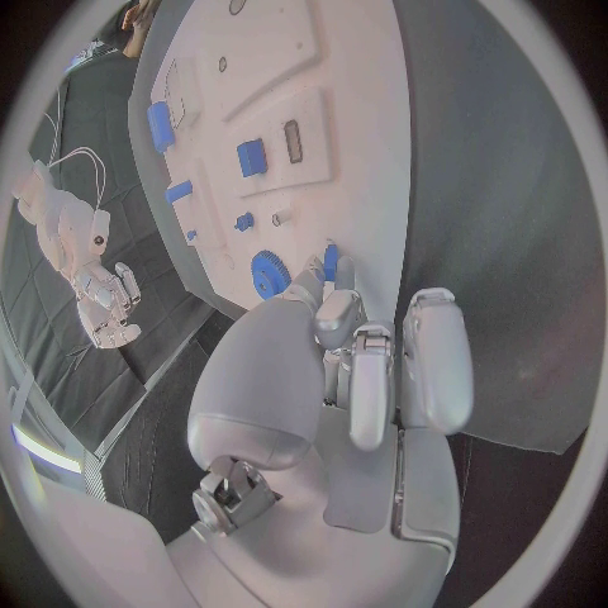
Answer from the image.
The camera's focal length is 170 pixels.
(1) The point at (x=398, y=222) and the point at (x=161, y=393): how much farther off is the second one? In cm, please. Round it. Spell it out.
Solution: Sixty-seven centimetres.
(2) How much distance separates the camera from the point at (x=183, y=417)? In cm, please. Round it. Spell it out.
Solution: Sixty-six centimetres.
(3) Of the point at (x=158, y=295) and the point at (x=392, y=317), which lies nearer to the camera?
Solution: The point at (x=392, y=317).
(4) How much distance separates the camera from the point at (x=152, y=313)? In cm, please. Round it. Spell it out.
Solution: Eighty-four centimetres.
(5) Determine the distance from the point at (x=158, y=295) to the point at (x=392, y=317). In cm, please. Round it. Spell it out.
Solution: One hundred twenty-six centimetres.
